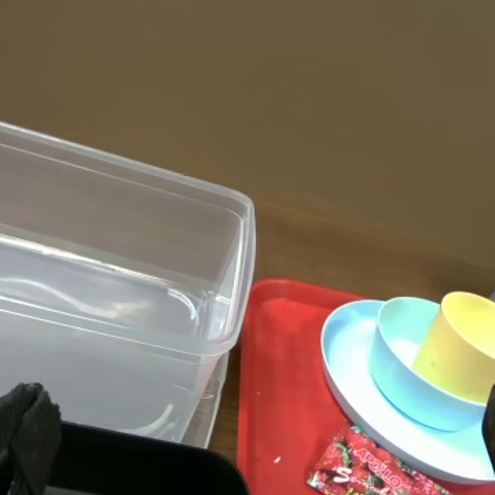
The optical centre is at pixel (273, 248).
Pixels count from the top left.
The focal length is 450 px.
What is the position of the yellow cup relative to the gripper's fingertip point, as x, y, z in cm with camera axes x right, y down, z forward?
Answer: 13.8, 4.1, 19.8
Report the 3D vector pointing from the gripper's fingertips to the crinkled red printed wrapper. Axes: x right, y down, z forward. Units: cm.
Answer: 5.7, 10.9, 19.1
